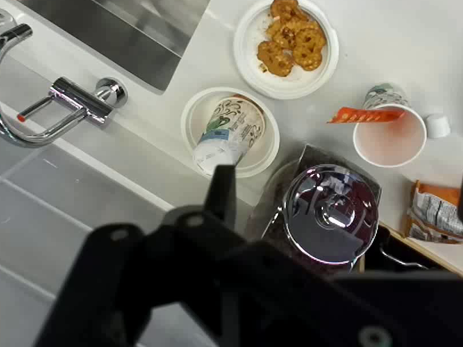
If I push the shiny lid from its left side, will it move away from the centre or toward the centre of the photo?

away from the centre

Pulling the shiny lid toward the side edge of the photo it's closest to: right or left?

right

